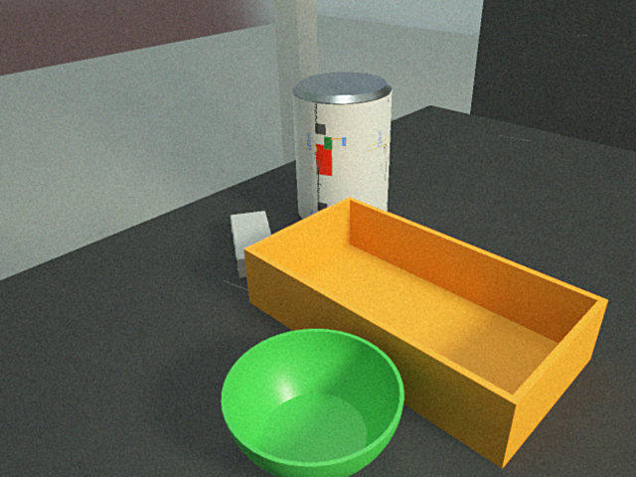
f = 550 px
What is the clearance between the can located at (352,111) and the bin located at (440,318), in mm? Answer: Approx. 14 millimeters
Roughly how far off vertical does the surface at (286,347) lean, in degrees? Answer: Approx. 14 degrees
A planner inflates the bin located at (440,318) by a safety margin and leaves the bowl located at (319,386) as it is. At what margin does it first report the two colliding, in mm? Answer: Approx. 8 millimeters
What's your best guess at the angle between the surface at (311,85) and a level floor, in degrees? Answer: Approx. 0 degrees
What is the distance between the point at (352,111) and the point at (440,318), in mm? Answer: Approx. 153 millimeters
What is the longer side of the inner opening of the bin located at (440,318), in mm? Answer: Approx. 174 millimeters
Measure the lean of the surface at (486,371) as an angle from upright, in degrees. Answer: Approx. 90 degrees
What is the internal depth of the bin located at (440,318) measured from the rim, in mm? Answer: Approx. 38 millimeters
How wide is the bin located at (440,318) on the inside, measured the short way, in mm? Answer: Approx. 90 millimeters
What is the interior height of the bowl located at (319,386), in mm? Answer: Approx. 30 millimeters
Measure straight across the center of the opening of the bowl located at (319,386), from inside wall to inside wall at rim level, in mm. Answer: Approx. 78 millimeters
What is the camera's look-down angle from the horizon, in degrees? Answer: Approx. 31 degrees
